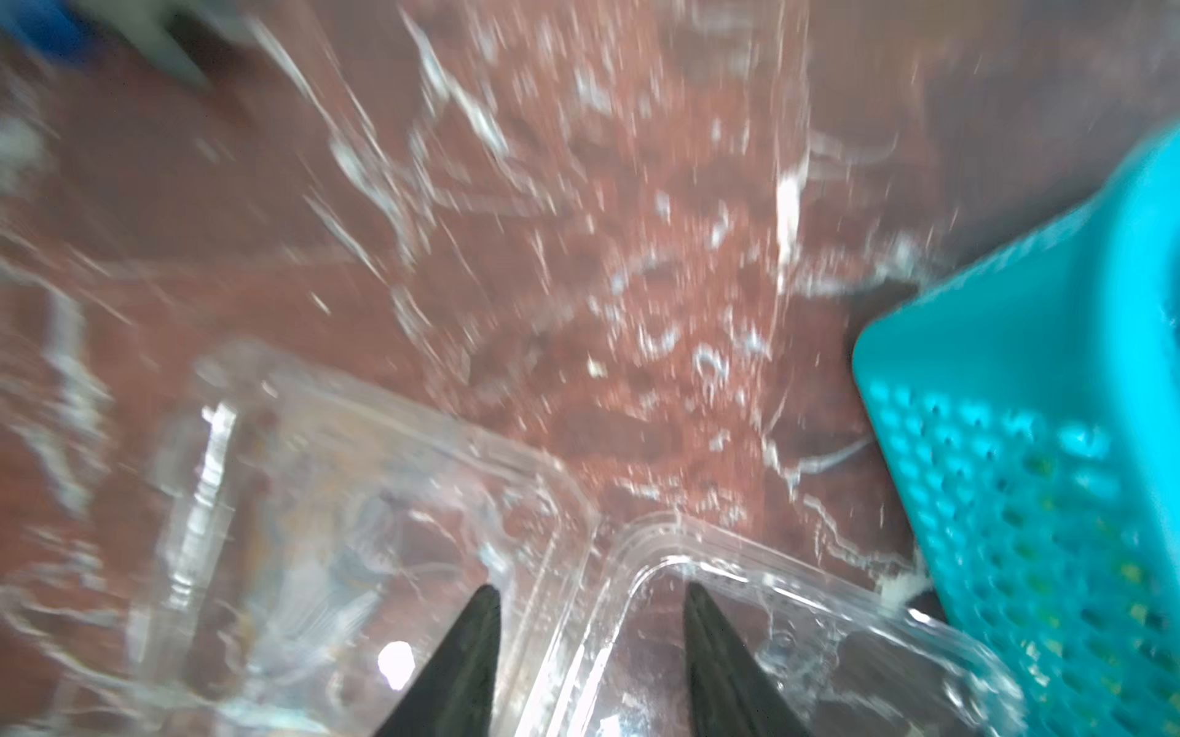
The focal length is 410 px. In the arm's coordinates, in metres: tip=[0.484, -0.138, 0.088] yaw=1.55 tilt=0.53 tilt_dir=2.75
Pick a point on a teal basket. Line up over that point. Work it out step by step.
Teal basket: pixel (1018, 377)
Going straight down, the gripper lands at: (553, 510)
Gap right in the image ≈ 0.107 m
Gap up in the image ≈ 0.047 m
Image right, in the arm's axes = (cos(yaw), sin(yaw)) = (cos(1.55), sin(1.55)) = (0.021, 1.000)
Image up, in the arm's axes = (-sin(yaw), cos(yaw)) = (-1.000, 0.021)
Move = gap right × image right + gap up × image up = 0.107 × (0.021, 1.000) + 0.047 × (-1.000, 0.021) = (-0.045, 0.108) m
New position = tip + move = (0.484, -0.138) + (-0.045, 0.108) = (0.439, -0.030) m
Length of the move = √((-0.045)² + 0.108²) = 0.117 m
Lined up to begin with (within 0.02 m)? 0.117 ≥ 0.02, so no
